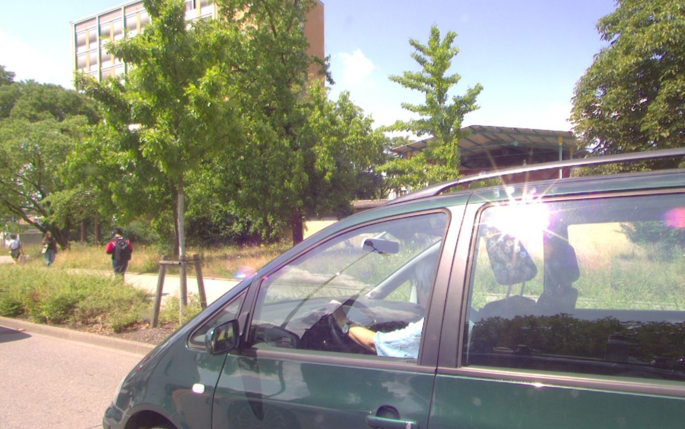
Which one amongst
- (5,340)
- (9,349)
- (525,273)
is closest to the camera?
(525,273)

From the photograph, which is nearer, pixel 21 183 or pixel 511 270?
pixel 511 270

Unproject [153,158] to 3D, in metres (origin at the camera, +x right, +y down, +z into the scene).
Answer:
(-2.73, -0.77, 7.54)

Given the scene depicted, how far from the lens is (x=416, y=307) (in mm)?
3406

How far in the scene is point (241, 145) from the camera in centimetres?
884

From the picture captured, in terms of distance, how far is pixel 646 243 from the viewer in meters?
1.32

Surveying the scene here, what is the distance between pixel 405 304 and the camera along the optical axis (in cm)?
333

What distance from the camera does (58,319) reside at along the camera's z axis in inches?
377

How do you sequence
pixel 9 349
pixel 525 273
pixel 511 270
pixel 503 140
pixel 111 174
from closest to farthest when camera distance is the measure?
pixel 525 273
pixel 511 270
pixel 9 349
pixel 111 174
pixel 503 140

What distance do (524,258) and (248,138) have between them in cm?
779

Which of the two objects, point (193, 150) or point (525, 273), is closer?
point (525, 273)

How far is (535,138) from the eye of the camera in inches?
1698

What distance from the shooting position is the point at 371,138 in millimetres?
17530

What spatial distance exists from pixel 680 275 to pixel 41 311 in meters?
10.9

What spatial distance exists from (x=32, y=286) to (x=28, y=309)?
17.4 inches

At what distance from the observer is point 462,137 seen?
53.1 feet

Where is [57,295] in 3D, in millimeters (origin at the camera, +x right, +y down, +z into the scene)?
(-5251, 1455, 9631)

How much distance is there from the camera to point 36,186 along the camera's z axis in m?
33.2

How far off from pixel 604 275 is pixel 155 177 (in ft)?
26.0

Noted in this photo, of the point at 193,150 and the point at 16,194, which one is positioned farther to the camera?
the point at 16,194

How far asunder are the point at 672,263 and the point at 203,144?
7.69 meters

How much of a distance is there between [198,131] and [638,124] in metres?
11.5

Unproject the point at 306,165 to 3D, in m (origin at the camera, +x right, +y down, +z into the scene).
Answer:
(-1.44, -1.96, 20.94)
